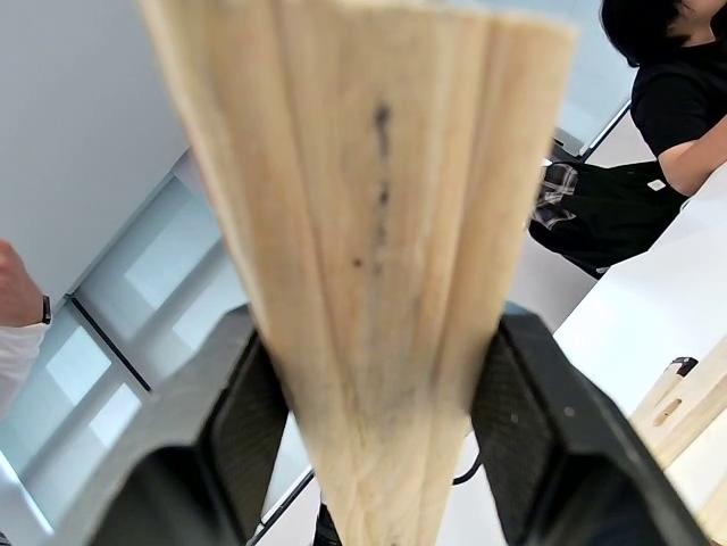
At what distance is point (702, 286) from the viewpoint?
0.431m

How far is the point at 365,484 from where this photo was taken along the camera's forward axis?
0.304ft

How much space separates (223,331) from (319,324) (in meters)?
0.021

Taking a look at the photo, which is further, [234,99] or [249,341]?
[249,341]

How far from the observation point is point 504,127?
50 mm

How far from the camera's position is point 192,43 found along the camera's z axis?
42 millimetres

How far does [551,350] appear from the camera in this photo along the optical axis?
6.4 centimetres

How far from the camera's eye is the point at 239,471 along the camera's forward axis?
6.1cm

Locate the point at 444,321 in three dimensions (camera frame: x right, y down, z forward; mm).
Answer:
(14, 6, 63)

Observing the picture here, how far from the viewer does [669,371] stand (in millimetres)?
350

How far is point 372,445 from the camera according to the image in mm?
83

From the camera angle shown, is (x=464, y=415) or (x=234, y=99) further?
(x=464, y=415)

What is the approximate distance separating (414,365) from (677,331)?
496 millimetres

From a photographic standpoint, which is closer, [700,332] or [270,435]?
[270,435]

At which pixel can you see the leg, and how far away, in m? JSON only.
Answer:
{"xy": [365, 229], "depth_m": 0.054}

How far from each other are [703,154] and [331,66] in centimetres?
103.0

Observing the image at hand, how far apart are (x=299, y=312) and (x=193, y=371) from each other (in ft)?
0.070

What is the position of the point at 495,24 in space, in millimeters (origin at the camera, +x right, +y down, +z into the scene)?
(16, -33, 43)
